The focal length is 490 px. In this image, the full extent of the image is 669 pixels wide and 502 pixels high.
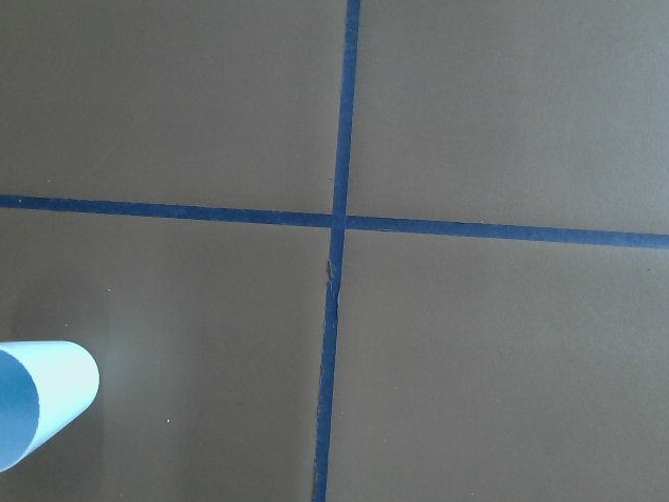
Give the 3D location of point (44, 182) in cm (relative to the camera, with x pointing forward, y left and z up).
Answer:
(37.5, 22.2, 5.3)

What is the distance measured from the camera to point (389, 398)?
1.165 feet

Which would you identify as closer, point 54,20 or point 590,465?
point 590,465

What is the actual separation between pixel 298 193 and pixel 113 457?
0.240m

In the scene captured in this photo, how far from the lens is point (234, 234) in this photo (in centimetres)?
36.5

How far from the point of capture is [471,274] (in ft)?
1.163

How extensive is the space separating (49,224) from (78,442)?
0.166 metres

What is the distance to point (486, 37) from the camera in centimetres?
35.9

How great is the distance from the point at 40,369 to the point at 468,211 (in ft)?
0.985

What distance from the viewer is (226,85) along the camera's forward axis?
14.53 inches

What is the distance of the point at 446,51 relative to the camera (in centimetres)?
36.0

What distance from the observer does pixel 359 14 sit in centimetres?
36.5

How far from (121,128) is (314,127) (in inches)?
5.83

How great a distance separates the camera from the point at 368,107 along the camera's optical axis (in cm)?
36.2

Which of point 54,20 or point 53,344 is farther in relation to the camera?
point 54,20

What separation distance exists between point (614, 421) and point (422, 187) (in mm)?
215

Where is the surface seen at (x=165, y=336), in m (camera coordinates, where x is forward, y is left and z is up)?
(0.366, 0.126, -0.064)

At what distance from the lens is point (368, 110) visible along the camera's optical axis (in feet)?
1.189

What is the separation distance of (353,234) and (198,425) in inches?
7.18

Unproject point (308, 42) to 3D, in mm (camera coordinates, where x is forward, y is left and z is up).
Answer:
(366, 20, 156)

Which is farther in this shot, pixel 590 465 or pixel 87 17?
pixel 87 17
